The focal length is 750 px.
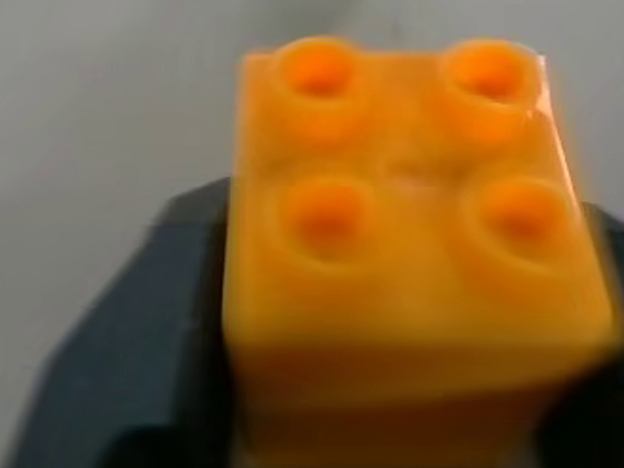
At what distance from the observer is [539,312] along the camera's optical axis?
0.066 metres

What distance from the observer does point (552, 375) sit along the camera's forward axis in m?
0.071

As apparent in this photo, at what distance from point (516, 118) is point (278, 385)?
36mm

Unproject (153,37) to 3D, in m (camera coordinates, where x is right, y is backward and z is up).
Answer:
(-0.028, -0.132, 0.035)

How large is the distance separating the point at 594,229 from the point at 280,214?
3.3 cm

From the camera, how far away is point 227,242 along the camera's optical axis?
73 mm

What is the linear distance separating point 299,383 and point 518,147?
0.106 feet

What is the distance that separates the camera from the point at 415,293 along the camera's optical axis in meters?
0.066

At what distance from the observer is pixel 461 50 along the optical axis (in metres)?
0.082

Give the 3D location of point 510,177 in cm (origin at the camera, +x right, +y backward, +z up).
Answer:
(1.9, -7.2, 0.6)

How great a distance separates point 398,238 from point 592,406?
0.024 meters

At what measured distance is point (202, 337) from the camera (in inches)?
2.58

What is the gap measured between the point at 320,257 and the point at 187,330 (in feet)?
0.043

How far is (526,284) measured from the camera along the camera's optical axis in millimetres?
66

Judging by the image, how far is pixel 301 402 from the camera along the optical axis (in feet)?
0.246

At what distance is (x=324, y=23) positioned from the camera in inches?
5.45

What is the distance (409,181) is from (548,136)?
1.7 centimetres

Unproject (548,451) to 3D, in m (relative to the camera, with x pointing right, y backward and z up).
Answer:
(0.024, -0.078, -0.022)
